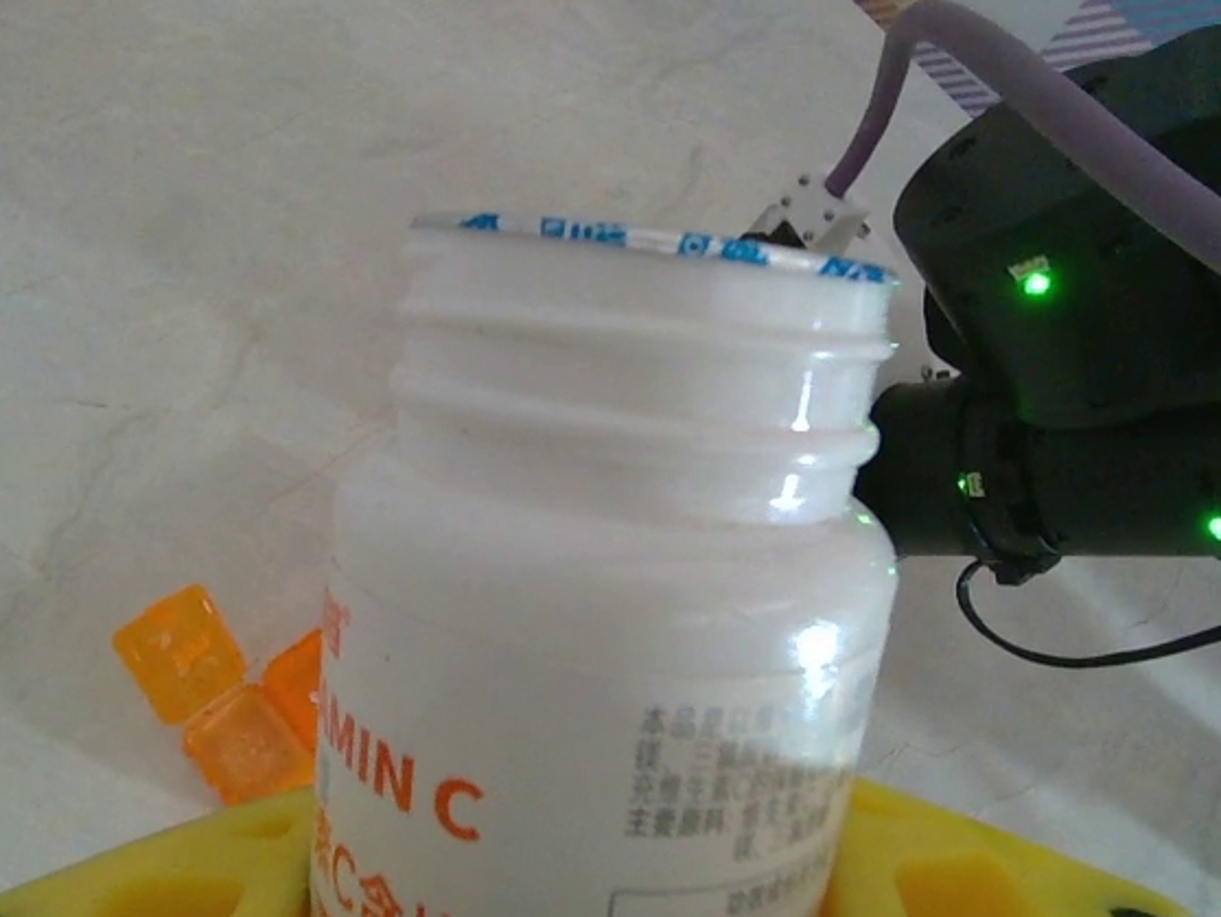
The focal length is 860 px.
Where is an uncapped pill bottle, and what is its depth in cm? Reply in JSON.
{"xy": [622, 627], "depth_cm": 5.5}
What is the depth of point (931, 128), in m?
0.573
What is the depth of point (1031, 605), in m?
0.406
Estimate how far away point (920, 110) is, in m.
0.579
